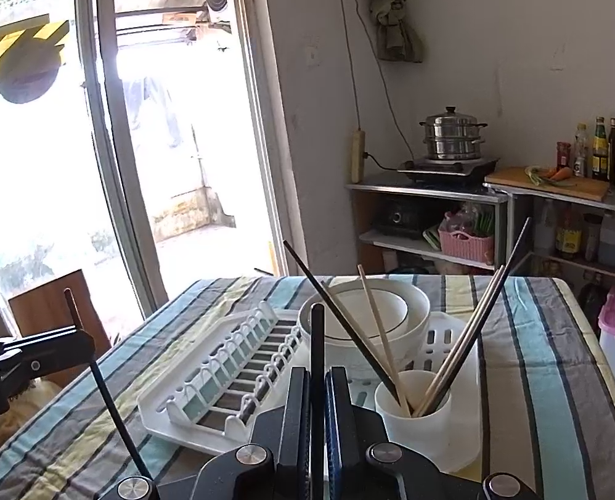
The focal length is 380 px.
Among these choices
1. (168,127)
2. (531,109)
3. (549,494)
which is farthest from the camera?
(168,127)

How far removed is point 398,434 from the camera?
27.9 cm

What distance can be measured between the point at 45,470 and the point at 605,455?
24.08 inches

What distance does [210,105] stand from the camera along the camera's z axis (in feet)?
10.274

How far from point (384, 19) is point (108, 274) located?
167.5cm

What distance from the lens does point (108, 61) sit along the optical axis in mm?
1058

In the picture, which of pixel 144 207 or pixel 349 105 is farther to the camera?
pixel 349 105

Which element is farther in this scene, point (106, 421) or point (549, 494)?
point (106, 421)

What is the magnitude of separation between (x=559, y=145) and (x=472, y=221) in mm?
543

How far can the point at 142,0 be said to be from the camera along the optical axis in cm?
241.4

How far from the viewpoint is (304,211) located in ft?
5.230

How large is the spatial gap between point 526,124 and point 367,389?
1.527 metres

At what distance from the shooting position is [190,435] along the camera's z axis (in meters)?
0.359

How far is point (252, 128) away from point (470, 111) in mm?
1004

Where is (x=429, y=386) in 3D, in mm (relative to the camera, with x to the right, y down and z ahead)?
(110, 121, 313)

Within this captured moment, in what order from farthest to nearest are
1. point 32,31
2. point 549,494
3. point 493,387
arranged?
1. point 32,31
2. point 493,387
3. point 549,494

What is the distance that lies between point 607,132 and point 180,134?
2.992 meters

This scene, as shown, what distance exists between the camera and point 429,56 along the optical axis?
64.59 inches

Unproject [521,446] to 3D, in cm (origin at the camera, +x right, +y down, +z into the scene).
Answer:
(20.6, 18.4, 28.6)

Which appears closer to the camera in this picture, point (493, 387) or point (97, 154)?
point (493, 387)

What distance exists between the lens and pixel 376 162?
1772 millimetres

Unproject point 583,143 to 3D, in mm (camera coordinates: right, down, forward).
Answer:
(1110, -463, 1202)

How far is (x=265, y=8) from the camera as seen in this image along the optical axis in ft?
4.262
